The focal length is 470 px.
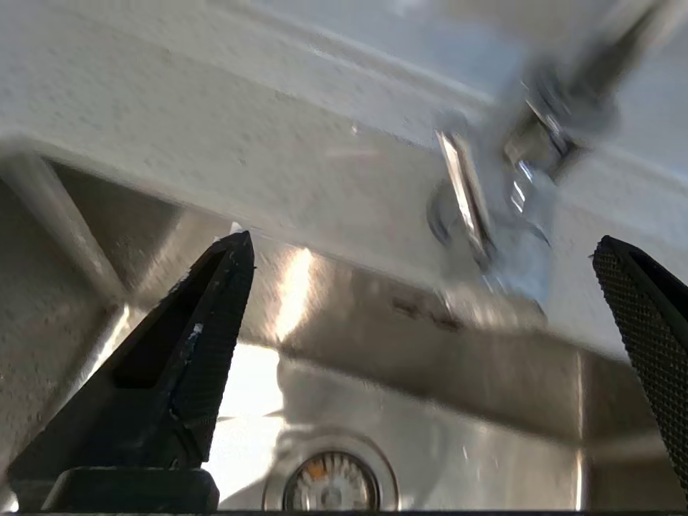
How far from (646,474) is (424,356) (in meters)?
0.215

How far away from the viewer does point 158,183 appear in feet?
0.984

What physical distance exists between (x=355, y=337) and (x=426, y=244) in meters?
0.133

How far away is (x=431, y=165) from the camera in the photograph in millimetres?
340

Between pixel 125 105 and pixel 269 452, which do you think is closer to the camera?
pixel 125 105

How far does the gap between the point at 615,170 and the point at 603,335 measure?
0.391 feet

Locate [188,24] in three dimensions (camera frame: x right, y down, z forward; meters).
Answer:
(-0.098, -0.149, 0.311)

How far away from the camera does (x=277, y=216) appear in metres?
0.305

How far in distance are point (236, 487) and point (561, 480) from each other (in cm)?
33.0

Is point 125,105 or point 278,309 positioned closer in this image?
point 125,105

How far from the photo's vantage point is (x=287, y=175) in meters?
0.317

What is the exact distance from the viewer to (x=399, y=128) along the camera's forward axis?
1.062 feet

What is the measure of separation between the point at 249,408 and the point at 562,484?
0.333 m

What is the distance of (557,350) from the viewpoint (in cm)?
34.6

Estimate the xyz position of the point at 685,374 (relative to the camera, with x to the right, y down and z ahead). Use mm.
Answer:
(63, 22, 81)

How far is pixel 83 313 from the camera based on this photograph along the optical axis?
1.349ft

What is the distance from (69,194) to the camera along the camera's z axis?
0.320 meters

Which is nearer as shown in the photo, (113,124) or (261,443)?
(113,124)

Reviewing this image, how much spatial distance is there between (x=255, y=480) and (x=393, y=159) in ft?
1.009

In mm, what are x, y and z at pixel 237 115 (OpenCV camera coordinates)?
(-71, -96, 327)

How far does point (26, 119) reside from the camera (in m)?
0.296
